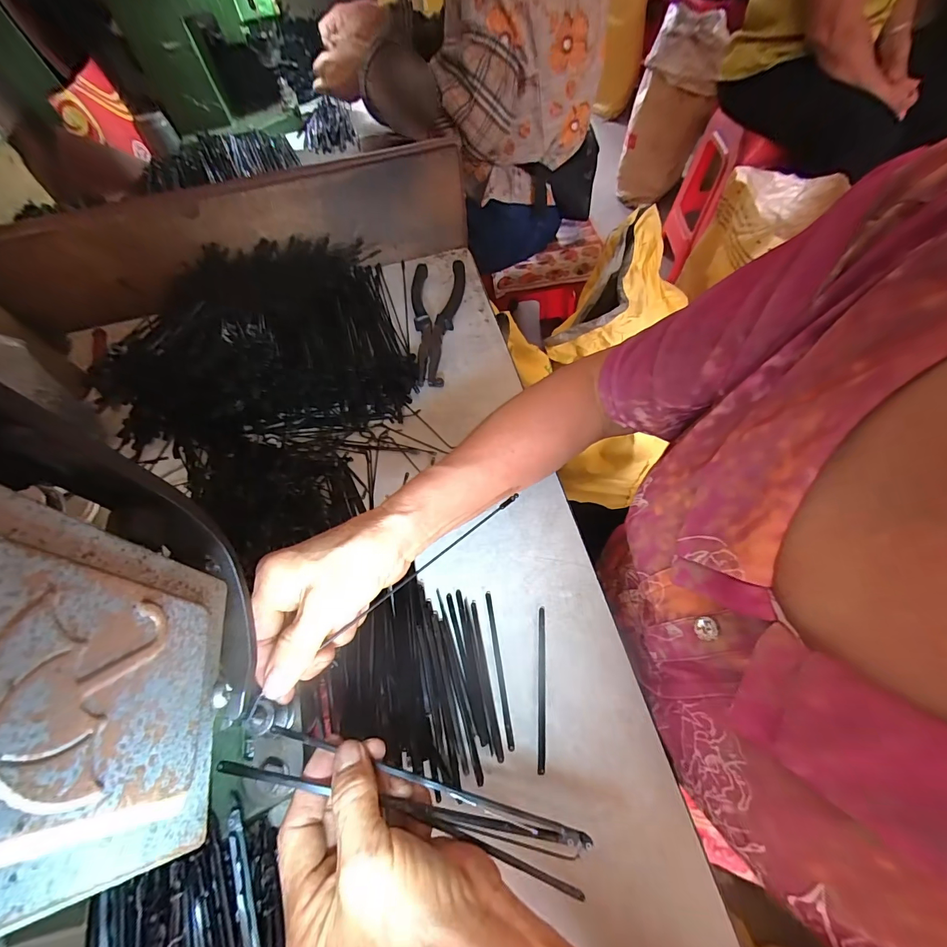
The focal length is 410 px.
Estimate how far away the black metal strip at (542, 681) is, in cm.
27.9
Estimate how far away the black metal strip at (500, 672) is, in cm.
28.8
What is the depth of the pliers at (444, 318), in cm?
45.7
